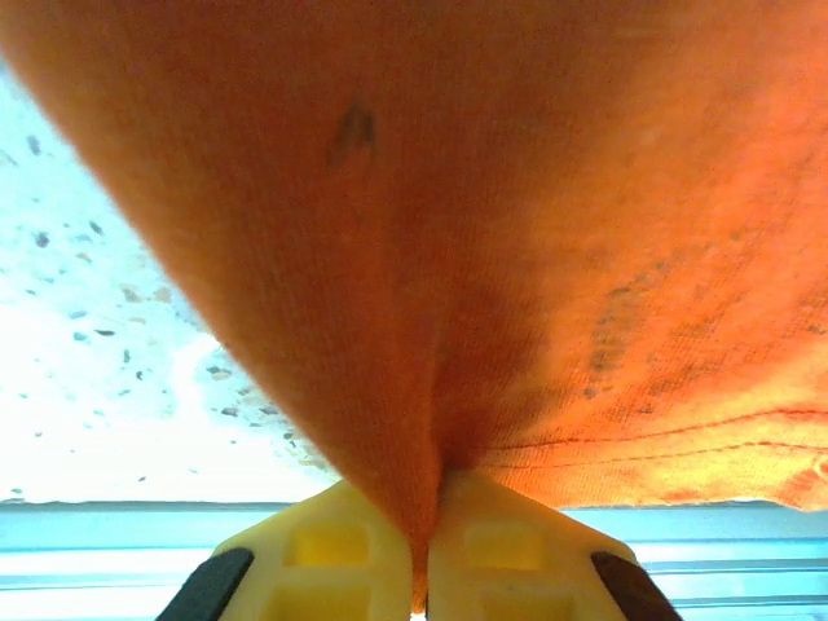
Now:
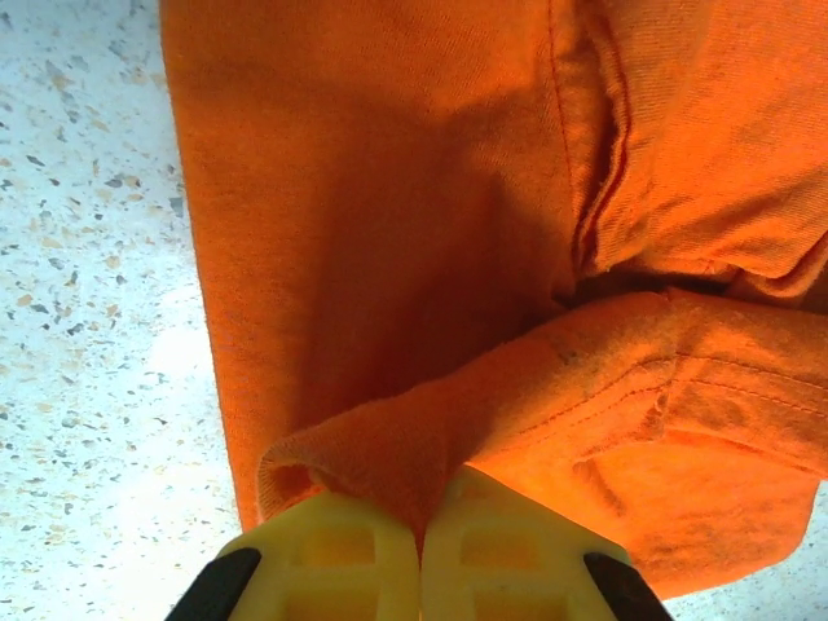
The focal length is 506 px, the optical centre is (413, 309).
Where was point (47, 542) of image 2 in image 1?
out of view
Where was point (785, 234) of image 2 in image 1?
out of view
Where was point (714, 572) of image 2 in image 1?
out of view
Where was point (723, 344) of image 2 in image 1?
out of view
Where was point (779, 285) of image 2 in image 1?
out of view
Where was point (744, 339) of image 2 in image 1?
out of view
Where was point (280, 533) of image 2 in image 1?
on the gripper
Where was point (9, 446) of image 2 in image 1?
out of view
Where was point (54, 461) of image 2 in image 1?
out of view
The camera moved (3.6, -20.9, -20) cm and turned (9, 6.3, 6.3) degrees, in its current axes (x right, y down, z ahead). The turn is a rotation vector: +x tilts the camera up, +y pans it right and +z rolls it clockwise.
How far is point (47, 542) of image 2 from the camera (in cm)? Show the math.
In image 1: out of view, so can't triangulate
Depth: about 15.0 cm
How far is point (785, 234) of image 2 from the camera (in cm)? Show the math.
In image 1: out of view, so can't triangulate
Depth: about 12.4 cm
